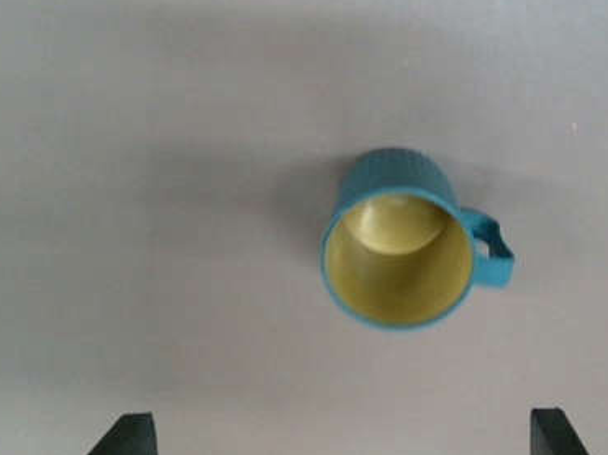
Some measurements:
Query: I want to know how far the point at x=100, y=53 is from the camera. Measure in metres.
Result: 0.403 meters
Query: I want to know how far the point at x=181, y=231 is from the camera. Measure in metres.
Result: 0.440 meters
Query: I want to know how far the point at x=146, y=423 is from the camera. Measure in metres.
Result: 0.152 meters
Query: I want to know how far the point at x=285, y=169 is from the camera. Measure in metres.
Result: 0.414 meters
